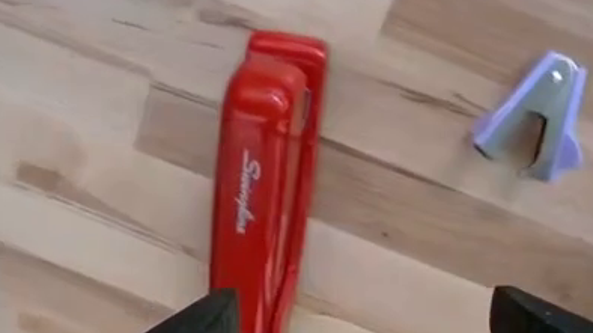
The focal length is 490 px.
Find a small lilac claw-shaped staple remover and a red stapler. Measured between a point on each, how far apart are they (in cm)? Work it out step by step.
Small lilac claw-shaped staple remover: pixel (547, 95), depth ≈ 22.4 cm
Red stapler: pixel (276, 91), depth ≈ 19.2 cm
Offset across the image ≈ 12.2 cm
Depth offset = 22.4 − 19.2 = 3.2 cm
Total distance = √(offset across the image² + depth offset²) = √(12.2² + 3.2²) = 12.6 cm
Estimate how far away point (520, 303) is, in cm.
9.4
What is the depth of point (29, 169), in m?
0.275
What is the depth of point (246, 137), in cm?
19.2
